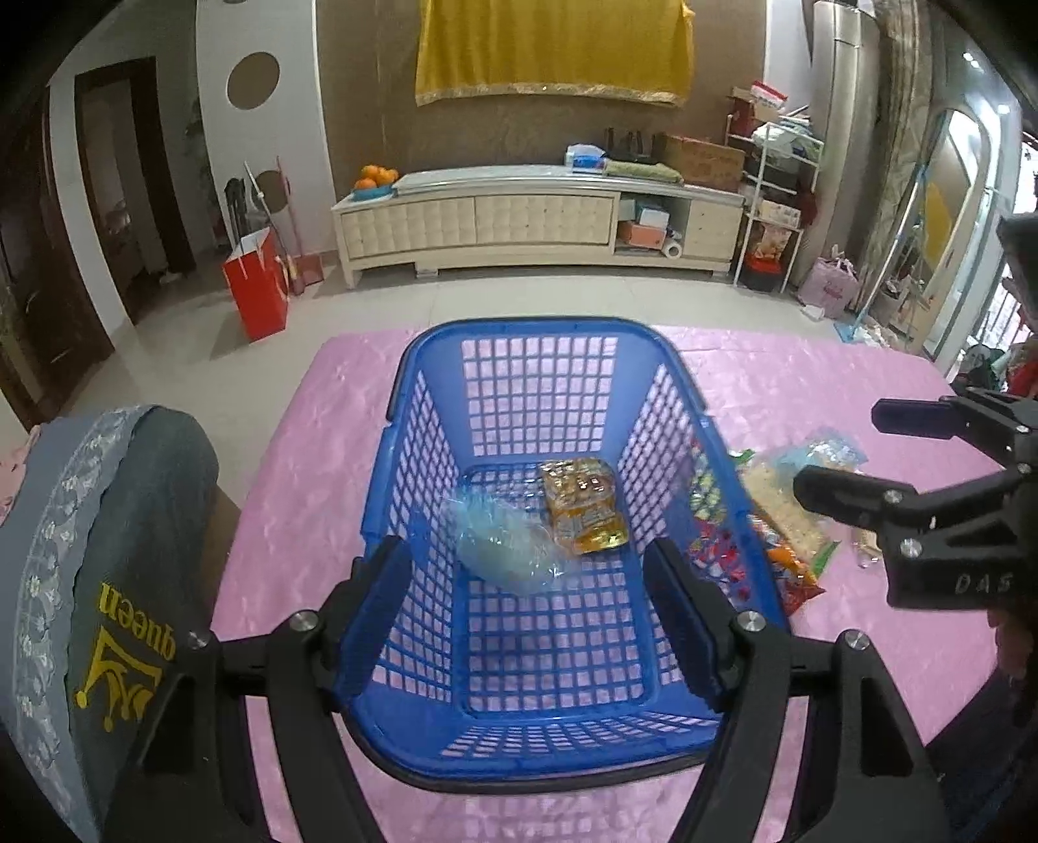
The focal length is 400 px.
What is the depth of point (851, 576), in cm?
25.6
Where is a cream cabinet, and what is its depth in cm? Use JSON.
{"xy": [532, 223], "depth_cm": 142.1}
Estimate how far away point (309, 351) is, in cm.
124.6
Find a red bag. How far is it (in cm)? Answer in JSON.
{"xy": [256, 294], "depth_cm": 118.7}
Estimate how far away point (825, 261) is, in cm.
135.6
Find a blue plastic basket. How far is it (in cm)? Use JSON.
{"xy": [429, 415], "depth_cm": 27.0}
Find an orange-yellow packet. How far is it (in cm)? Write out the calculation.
Location: (580, 508)
Endpoints: (547, 512), (616, 498)
Size in the image = √((616 - 547)² + (512 - 498)²) = 70 px
True size ≈ 5.8 cm
Depth = focal length · true size / size in the image = 400 · 5.8 / 70 = 33.1 cm
